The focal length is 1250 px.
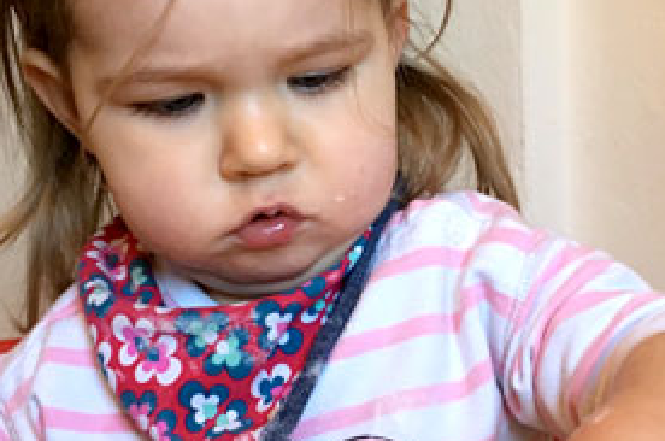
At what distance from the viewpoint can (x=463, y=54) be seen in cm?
161

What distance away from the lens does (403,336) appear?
35.8 inches

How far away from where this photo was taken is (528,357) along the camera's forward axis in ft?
2.76

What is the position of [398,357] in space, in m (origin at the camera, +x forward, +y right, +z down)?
(0.90, 0.05, 0.10)

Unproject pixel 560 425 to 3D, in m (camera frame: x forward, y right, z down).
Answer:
(0.83, 0.15, 0.14)

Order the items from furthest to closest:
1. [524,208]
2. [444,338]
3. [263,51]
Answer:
[524,208], [444,338], [263,51]

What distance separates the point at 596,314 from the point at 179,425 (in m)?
0.31

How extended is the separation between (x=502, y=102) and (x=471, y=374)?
2.43ft

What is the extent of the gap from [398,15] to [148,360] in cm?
31

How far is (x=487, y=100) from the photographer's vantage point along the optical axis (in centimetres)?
158

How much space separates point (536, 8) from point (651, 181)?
26 centimetres

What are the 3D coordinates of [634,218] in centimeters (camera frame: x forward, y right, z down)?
(155, 38, 0)

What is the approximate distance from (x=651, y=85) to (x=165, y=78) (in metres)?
0.89

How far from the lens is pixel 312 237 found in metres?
0.86

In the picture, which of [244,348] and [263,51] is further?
[244,348]

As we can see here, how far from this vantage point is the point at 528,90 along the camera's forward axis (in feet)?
5.14

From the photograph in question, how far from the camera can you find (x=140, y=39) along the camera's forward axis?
2.57 ft

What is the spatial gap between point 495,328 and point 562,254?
0.07 meters

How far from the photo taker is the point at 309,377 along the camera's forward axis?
89cm

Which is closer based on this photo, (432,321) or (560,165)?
(432,321)

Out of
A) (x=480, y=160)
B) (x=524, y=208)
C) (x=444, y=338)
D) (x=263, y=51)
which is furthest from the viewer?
(x=524, y=208)

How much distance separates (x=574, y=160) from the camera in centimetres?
161

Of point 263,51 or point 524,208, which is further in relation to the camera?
point 524,208
